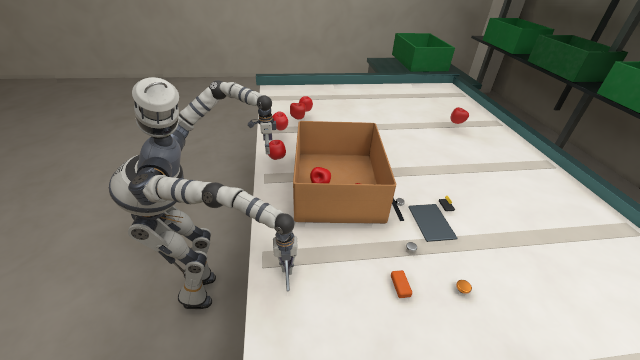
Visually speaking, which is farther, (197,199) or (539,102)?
(539,102)

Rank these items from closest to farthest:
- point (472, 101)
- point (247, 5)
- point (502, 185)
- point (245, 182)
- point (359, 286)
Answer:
point (359, 286) < point (502, 185) < point (472, 101) < point (245, 182) < point (247, 5)

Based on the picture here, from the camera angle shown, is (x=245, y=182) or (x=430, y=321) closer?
(x=430, y=321)

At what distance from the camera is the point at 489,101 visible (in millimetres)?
2376

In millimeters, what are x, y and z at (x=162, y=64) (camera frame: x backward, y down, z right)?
(-4720, -1771, -2415)

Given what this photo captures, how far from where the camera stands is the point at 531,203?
1521 mm

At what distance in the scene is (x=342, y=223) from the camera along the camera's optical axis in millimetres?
1366

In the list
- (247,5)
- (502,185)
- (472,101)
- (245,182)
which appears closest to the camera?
(502,185)

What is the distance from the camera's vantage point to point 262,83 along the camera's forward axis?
2622mm

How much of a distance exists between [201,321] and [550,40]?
12.183 ft

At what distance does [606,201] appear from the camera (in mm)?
1544

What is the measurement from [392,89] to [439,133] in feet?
2.576

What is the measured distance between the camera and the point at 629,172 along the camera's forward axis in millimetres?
3040

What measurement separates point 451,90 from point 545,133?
197.9 cm

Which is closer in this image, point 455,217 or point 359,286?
point 359,286

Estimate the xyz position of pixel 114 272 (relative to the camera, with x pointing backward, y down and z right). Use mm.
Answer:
(-2022, 608, -1350)

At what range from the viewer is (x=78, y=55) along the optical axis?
4498mm

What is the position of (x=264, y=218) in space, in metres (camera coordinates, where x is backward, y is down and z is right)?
(-0.991, 0.124, -0.179)

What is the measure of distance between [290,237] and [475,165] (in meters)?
1.245

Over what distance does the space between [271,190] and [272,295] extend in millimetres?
578

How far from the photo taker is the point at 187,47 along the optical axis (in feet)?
15.161

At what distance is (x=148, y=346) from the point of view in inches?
65.59

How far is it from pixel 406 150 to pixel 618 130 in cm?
280.9
